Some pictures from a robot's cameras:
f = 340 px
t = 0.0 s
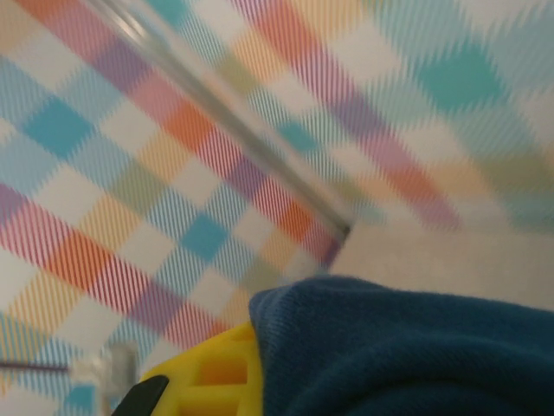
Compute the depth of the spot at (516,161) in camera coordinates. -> roughly 46.5 centimeters
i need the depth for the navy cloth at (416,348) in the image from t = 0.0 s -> roughly 5.9 centimeters
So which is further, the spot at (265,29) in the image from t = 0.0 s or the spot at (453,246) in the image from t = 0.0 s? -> the spot at (453,246) in the image from t = 0.0 s
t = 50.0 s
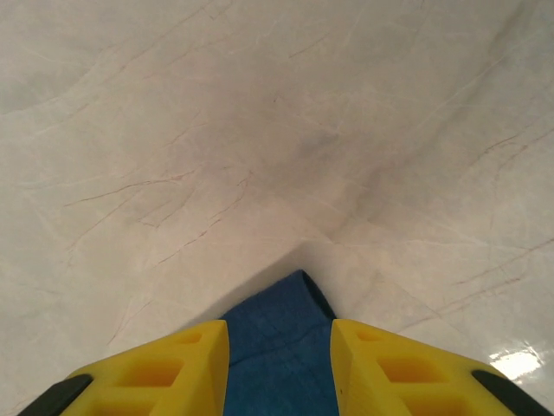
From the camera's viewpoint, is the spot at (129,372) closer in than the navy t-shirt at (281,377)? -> yep
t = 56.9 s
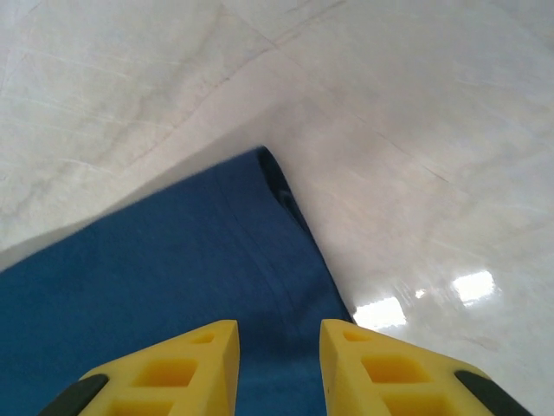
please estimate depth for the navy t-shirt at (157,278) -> roughly 16.5 centimeters
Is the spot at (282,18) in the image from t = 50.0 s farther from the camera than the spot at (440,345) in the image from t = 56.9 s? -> nope
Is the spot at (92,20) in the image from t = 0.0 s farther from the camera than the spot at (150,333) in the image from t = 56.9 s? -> yep
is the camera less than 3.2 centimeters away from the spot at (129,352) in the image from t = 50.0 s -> nope
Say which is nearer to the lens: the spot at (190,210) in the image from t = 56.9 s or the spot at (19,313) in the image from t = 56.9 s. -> the spot at (190,210) in the image from t = 56.9 s
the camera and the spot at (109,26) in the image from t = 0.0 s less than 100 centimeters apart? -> yep
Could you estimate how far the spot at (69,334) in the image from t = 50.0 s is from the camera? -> roughly 15.1 centimeters
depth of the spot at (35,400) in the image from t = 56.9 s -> roughly 19.8 centimeters
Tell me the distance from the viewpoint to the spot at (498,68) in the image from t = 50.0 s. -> roughly 10.7 centimeters
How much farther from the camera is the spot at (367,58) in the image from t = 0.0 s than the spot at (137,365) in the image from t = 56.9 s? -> 39.1 centimeters
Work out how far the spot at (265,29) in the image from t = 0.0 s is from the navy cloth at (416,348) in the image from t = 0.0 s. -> roughly 53.9 centimeters
